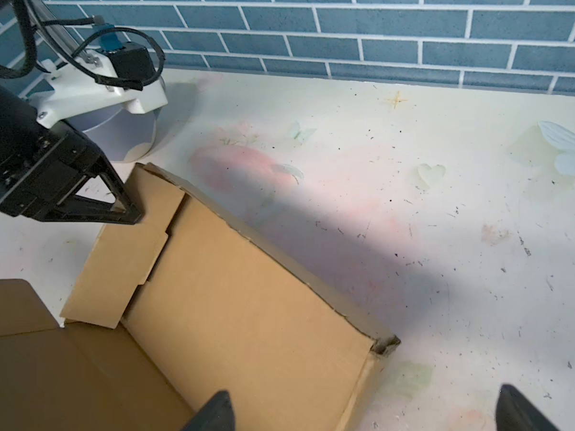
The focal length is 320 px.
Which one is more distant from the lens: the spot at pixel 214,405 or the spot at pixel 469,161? The spot at pixel 469,161.
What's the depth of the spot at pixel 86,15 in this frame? 705 millimeters.
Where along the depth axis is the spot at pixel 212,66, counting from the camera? 670 millimeters.
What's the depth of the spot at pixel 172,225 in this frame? 367 millimeters.
